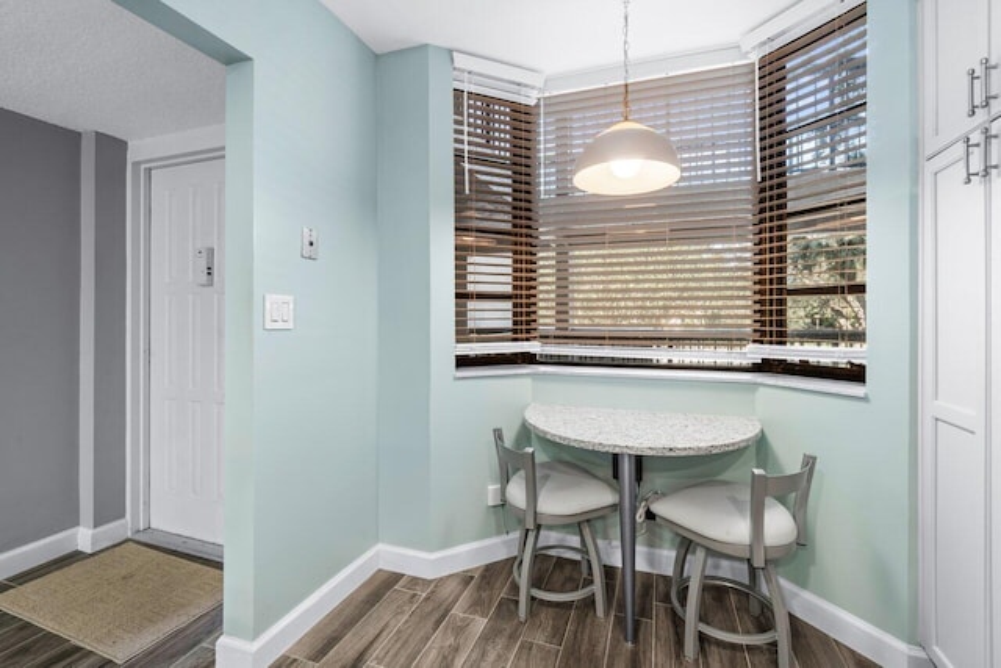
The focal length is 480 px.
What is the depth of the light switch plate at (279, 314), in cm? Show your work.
Edge pixels: (279, 294), (279, 330)
Real size ≈ 13.3 cm
Apparent size = 330 - 294 = 36 px
Distance = focal length × real size / apparent size = 480 × 13.3 / 36 = 177.3 cm
